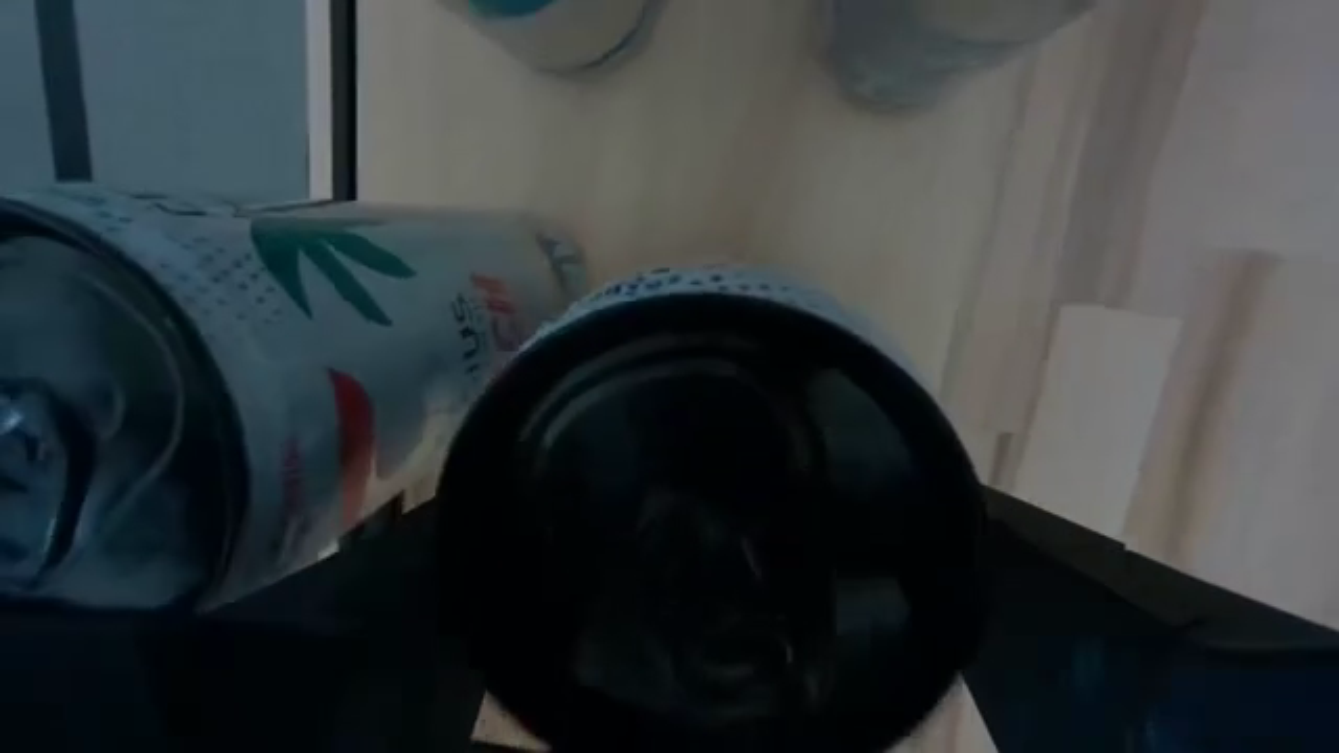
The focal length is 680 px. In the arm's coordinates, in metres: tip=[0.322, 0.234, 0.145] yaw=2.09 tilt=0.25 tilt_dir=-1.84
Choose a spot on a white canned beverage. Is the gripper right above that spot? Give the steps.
White canned beverage: at (254, 356)
Going straight down, the gripper lands at: (736, 501)
Error right in the image ≈ -0.048 m
Error up in the image ≈ 0.029 m
Image right, in the arm's axes = (cos(yaw), sin(yaw)) = (cos(2.09), sin(2.09)) = (-0.496, 0.868)
Image up, in the arm's axes = (-sin(yaw), cos(yaw)) = (-0.868, -0.496)
Move = error right × image right + error up × image up = -0.048 × (-0.496, 0.868) + 0.029 × (-0.868, -0.496) = (-0.001, -0.056) m
Target = tip + move = (0.322, 0.234) + (-0.001, -0.056) = (0.321, 0.178) m
Distance to move = √((-0.001)² + (-0.056)²) = 0.056 m
Lined up (within 0.02 m)? 0.056 ≥ 0.02, so no
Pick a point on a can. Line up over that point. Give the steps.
Can: at (708, 477)
Going straight down, the gripper lands at: (736, 501)
Error right in the image ≈ 0.000 m
Error up in the image ≈ 0.014 m
Image right, in the arm's axes = (cos(yaw), sin(yaw)) = (cos(2.09), sin(2.09)) = (-0.496, 0.868)
Image up, in the arm's axes = (-sin(yaw), cos(yaw)) = (-0.868, -0.496)
Move = error right × image right + error up × image up = 0.000 × (-0.496, 0.868) + 0.014 × (-0.868, -0.496) = (-0.012, -0.007) m
Target = tip + move = (0.322, 0.234) + (-0.012, -0.007) = (0.310, 0.227) m
Distance to move = √((-0.012)² + (-0.007)²) = 0.014 m
Already lined up (within 0.02 m)? 0.014 < 0.02, so yes
